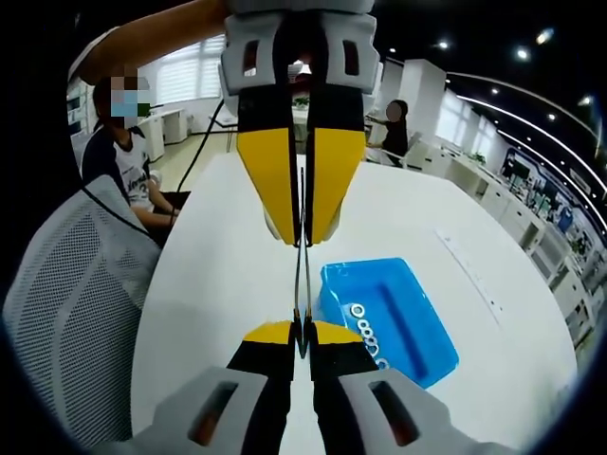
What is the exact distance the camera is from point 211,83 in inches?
116.65

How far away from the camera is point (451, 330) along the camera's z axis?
0.705ft

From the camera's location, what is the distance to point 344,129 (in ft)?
0.226

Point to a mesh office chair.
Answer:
(67,313)

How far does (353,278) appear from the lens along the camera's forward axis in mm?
244

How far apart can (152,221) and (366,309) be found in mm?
723

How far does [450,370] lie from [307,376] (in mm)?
150

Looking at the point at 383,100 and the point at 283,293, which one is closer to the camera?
the point at 283,293

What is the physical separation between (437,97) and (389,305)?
4860 millimetres

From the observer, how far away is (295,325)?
10.6 centimetres

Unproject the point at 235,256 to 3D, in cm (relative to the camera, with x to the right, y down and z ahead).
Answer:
(-10.3, 3.6, 28.1)

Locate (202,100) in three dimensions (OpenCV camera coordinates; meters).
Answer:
(-2.157, -2.736, 3.125)

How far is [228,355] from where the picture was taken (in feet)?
0.553

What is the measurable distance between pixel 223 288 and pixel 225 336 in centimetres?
6.7

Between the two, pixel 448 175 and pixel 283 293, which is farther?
pixel 448 175

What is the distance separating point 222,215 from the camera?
0.354 meters

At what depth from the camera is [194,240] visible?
0.291 m

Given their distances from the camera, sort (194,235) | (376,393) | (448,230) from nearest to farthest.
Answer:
1. (376,393)
2. (194,235)
3. (448,230)
